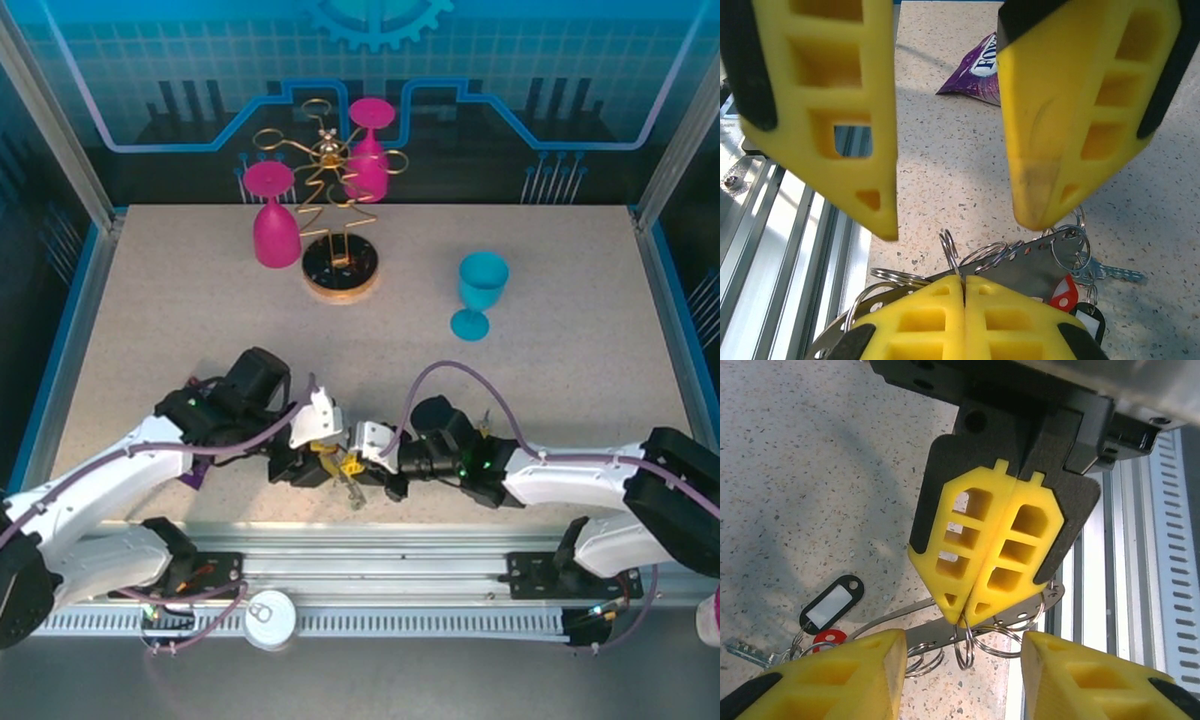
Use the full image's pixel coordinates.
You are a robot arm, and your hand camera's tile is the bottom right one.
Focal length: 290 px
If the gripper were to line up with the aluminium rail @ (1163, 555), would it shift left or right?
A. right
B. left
A
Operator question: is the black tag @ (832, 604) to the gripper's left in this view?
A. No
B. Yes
B
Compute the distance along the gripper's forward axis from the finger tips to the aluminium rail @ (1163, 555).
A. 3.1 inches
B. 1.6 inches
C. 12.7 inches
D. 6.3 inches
D
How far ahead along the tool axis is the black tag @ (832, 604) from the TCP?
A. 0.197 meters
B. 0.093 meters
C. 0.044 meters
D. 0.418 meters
B
